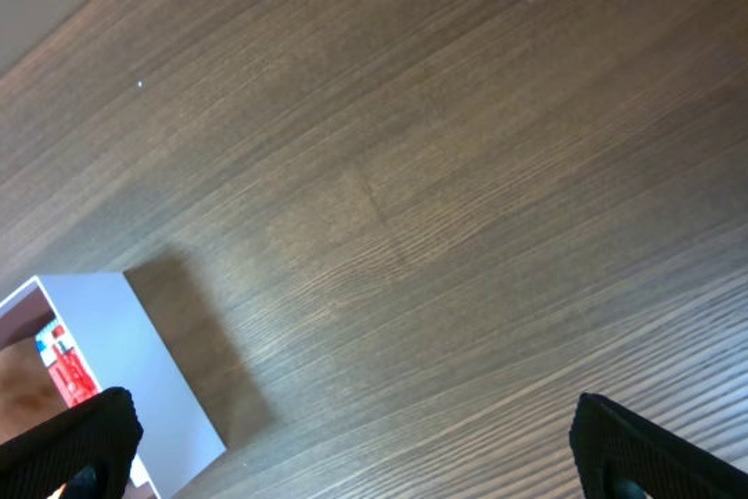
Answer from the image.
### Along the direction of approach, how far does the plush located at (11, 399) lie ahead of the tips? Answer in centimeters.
Along the tool axis, the plush located at (11, 399) sits beyond the tool tip by 19.1 cm.

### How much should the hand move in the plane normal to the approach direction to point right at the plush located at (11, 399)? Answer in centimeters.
To line the gripper up with the plush located at (11, 399) in its own frame, it should move 26.6 cm to the left and 17.9 cm down.

